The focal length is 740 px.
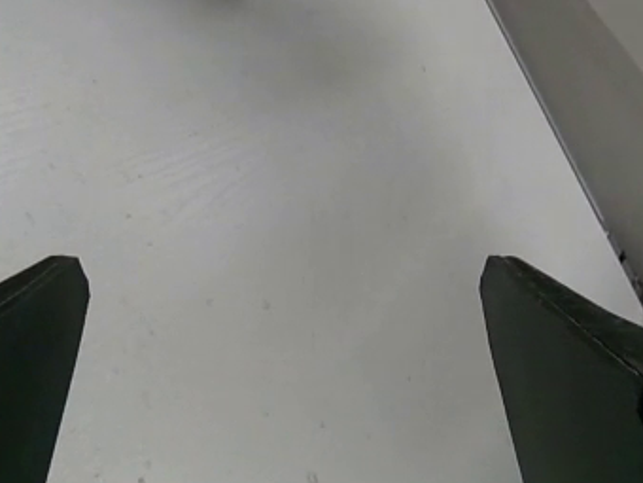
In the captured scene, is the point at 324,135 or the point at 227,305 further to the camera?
the point at 324,135

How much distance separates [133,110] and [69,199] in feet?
0.19

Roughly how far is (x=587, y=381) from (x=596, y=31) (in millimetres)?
700

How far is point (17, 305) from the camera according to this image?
0.12 meters

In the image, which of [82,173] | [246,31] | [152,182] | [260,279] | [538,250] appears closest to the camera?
[82,173]

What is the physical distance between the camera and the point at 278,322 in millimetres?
361

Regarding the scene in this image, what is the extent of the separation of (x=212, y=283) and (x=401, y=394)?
0.14 metres

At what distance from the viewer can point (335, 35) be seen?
47.7cm

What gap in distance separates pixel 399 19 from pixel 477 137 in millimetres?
111

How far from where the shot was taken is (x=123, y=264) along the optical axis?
12.04 inches

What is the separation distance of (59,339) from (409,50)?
45.6 centimetres

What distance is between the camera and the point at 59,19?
1.043 feet

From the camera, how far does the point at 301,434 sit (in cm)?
35.0

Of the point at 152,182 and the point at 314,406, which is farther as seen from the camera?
the point at 314,406

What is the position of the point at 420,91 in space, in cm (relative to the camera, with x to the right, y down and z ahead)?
(7.3, -11.0, 53.8)

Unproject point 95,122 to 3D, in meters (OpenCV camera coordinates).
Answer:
(-0.098, -0.052, 0.316)

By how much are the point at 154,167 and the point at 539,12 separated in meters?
0.54

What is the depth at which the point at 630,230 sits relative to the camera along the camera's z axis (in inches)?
30.56

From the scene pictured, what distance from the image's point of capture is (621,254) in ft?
2.54

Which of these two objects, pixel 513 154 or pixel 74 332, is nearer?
pixel 74 332

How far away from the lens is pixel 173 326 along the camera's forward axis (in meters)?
0.31

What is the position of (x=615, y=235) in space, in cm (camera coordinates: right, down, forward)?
(31.0, -0.7, 78.5)

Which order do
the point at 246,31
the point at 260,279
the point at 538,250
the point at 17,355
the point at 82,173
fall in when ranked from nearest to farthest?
the point at 17,355 → the point at 82,173 → the point at 260,279 → the point at 246,31 → the point at 538,250
